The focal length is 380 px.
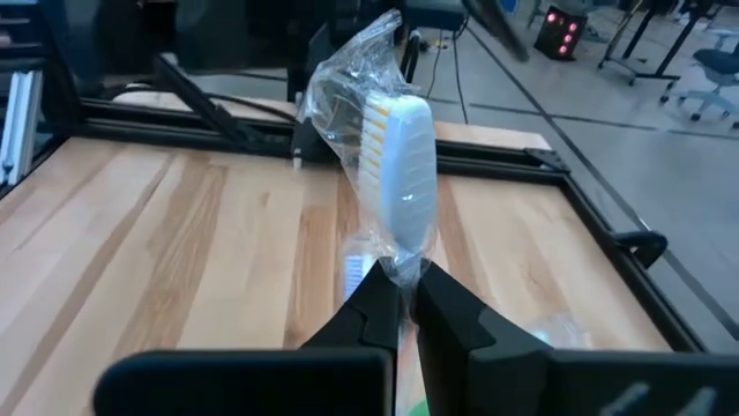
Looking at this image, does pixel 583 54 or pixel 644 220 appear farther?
pixel 583 54

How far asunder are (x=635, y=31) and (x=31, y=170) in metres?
5.922

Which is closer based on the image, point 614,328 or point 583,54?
point 614,328

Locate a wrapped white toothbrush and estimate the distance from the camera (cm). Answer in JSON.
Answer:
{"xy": [397, 150], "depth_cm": 8.9}

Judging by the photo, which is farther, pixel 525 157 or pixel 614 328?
pixel 525 157

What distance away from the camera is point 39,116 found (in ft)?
1.538

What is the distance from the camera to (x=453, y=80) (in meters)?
3.315

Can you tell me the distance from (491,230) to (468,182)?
10.5 cm

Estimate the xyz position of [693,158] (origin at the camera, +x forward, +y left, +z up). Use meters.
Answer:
(2.909, -2.531, 0.394)

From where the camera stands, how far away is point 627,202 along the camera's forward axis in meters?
2.253

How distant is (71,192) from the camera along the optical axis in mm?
422

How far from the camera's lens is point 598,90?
3.783 m

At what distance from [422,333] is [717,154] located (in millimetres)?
4113

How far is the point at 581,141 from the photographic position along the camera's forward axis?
110.26 inches

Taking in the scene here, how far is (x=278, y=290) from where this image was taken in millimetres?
369

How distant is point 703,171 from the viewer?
2.761 metres

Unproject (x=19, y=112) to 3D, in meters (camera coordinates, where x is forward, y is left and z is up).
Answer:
(0.424, 0.400, 0.110)

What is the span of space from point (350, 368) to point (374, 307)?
0.038 m
